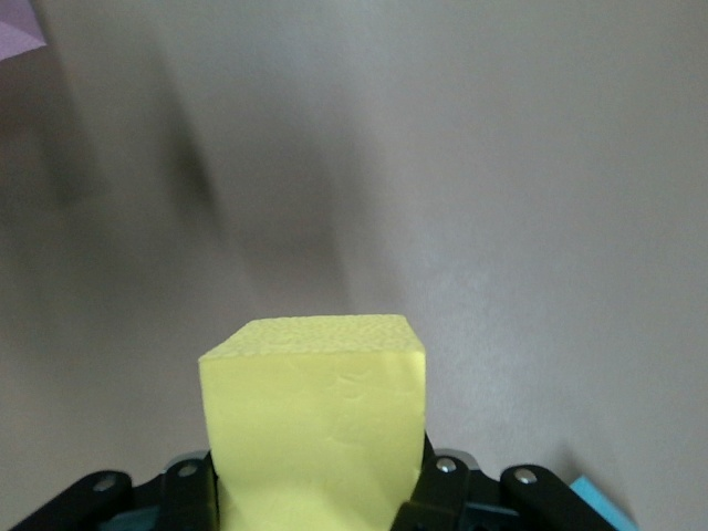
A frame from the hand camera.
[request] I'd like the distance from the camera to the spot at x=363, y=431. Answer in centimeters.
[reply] around 10.7 cm
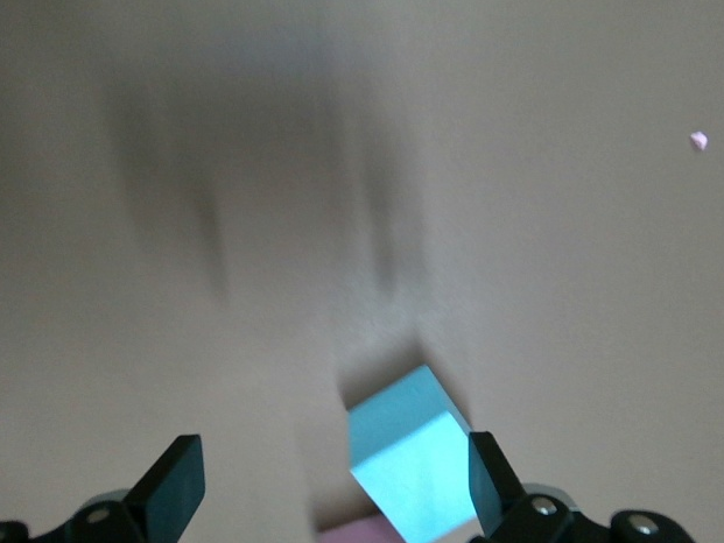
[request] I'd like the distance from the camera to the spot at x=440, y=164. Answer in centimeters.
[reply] around 25.5 cm
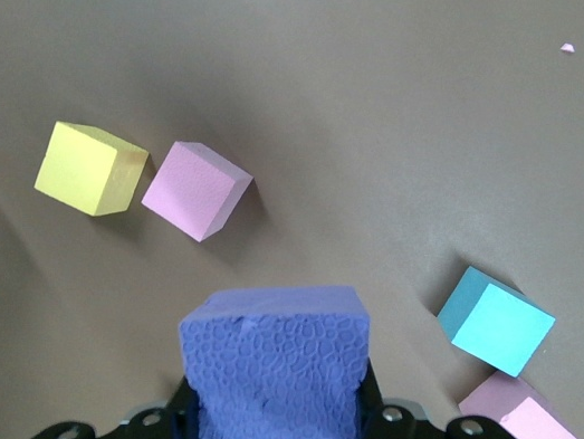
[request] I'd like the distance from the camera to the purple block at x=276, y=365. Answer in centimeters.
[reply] around 13.0 cm
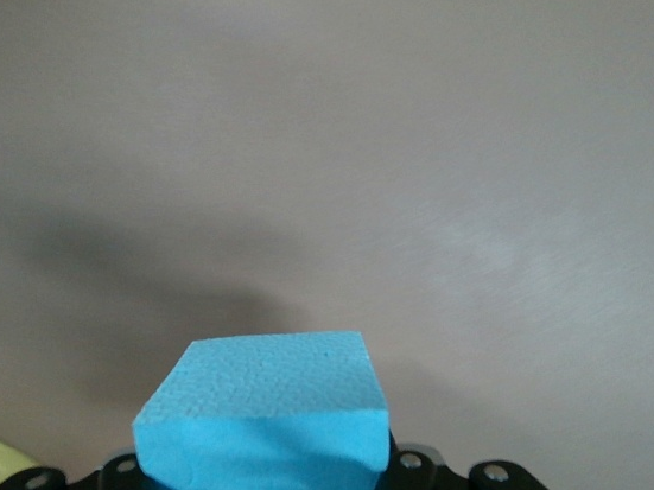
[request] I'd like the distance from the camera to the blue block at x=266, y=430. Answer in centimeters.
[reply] around 10.1 cm
